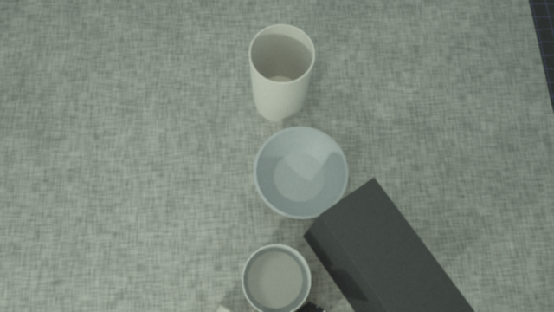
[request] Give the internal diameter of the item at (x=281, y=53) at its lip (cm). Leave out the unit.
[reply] 8
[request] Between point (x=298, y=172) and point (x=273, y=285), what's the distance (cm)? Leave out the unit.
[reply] 17
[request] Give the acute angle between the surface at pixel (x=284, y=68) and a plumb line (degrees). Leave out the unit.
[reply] 2
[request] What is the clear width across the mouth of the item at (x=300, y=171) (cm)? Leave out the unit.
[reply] 13
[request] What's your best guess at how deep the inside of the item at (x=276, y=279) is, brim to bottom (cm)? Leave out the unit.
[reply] 11
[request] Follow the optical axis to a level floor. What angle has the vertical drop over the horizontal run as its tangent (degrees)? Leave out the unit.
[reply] 74
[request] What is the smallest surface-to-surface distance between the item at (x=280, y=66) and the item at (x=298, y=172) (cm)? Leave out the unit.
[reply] 2
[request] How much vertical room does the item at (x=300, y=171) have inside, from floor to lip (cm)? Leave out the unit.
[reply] 3
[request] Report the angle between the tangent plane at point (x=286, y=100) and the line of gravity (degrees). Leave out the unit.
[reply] 1
